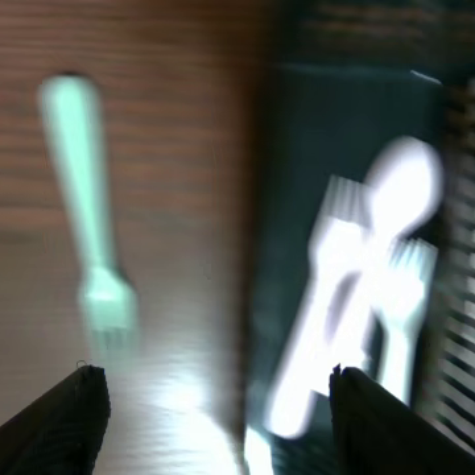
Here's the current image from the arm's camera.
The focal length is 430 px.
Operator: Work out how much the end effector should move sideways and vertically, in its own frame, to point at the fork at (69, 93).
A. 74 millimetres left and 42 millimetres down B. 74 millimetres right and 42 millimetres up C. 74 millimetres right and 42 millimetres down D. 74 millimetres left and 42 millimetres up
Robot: D. 74 millimetres left and 42 millimetres up
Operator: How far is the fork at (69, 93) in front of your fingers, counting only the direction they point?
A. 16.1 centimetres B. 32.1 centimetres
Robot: A. 16.1 centimetres
